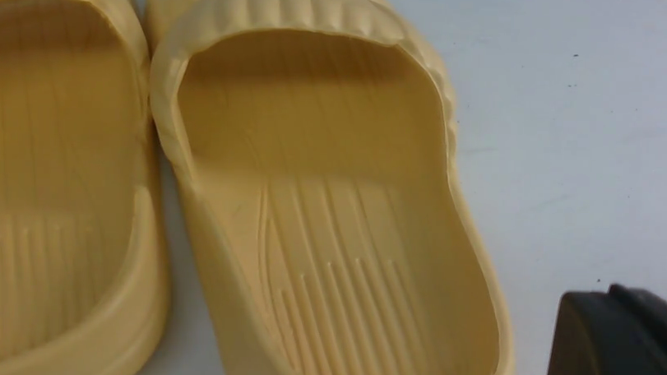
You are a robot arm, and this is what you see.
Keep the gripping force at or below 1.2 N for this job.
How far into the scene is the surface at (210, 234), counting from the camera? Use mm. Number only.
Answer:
232
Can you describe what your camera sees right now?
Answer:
Two yellow, hollow objects that look like slippers lie side by side on a pale grey surface, with ridges along their insides. The one on the left is cut off by the edge of the view. A dark, ridged part that is probably my gripper shows in the lower right corner.
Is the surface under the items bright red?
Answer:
No, the surface is pale grey.
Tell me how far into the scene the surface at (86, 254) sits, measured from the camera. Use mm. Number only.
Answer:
235
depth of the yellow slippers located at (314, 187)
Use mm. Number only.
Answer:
255
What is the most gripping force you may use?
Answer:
I may use at most 1.2 N of gripping force.
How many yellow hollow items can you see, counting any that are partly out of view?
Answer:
Two
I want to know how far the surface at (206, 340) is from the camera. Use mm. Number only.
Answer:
229
